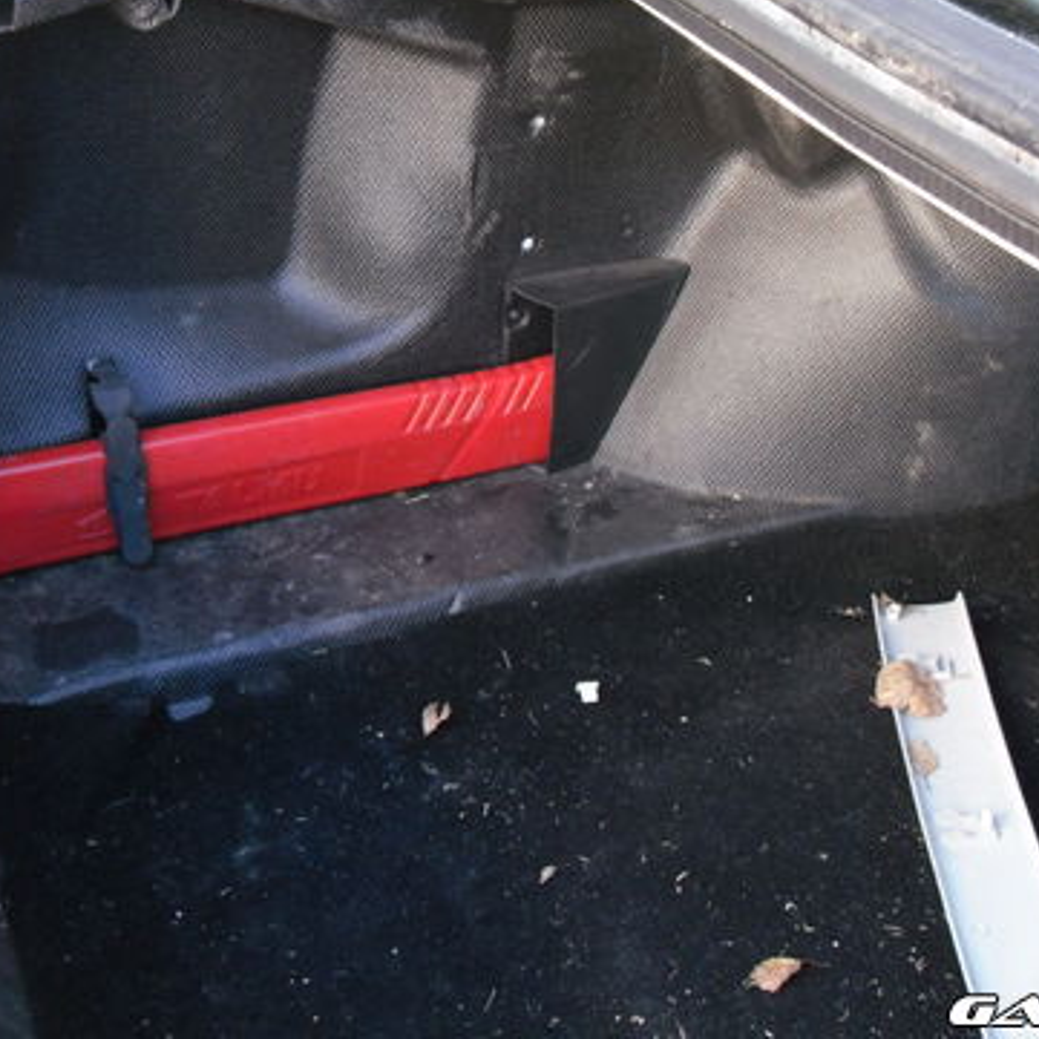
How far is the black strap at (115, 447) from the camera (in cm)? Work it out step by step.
Opposite edges: (105, 358), (140, 565)
Physical size ~ 14.2 cm
Size in the image = sqrt((140 - 105)**2 + (565 - 358)**2) = 210 px
Focal length ~ 1860 px
Depth = focal length * physical size / size in the image = 1860 * 14.2 / 210 = 125.8 cm
